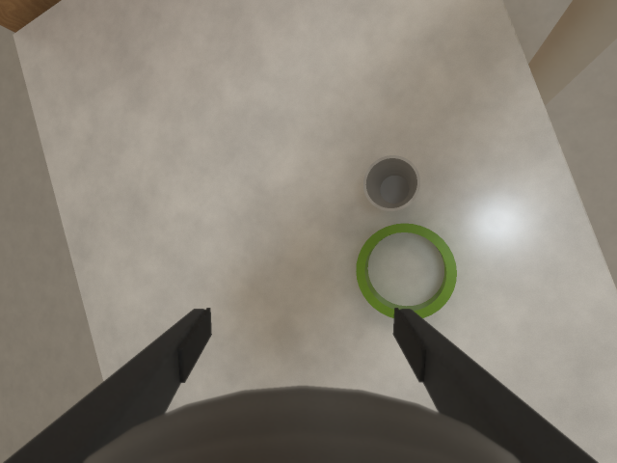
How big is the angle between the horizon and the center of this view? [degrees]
73°
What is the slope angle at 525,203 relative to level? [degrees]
0°
